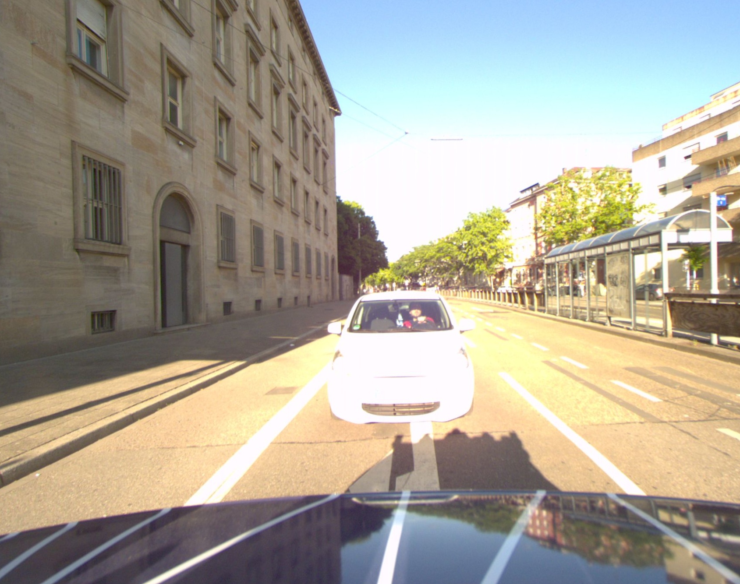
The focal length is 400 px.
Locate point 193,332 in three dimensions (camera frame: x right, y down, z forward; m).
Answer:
(-5.84, 1.38, 14.03)

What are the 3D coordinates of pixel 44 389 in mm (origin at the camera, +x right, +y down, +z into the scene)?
(-5116, 1541, 6850)

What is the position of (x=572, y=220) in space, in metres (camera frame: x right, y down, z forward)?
(22.92, -8.05, 42.84)

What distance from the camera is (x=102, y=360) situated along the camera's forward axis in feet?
30.2

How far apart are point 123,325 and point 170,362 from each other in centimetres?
287

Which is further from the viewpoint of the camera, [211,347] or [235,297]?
[235,297]

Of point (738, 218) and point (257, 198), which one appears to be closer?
point (257, 198)

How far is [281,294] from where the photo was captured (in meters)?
23.7

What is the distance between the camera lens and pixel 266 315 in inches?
834

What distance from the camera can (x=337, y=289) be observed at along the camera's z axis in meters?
41.4

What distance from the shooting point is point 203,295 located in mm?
14910

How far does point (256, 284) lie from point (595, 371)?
1630 cm

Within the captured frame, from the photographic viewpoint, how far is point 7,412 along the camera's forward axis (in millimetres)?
5679

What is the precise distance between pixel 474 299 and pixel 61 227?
102 ft

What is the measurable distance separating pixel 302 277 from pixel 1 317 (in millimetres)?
20322

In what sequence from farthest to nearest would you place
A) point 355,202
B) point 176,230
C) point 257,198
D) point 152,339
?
1. point 355,202
2. point 257,198
3. point 176,230
4. point 152,339

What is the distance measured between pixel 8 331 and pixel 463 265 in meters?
74.3

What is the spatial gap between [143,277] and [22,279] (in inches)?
138

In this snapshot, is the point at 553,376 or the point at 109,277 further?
the point at 109,277

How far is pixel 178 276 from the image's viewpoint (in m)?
14.0

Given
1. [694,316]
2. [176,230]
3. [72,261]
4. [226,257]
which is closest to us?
[694,316]

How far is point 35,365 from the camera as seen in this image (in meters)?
8.51

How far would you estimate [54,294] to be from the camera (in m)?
9.04
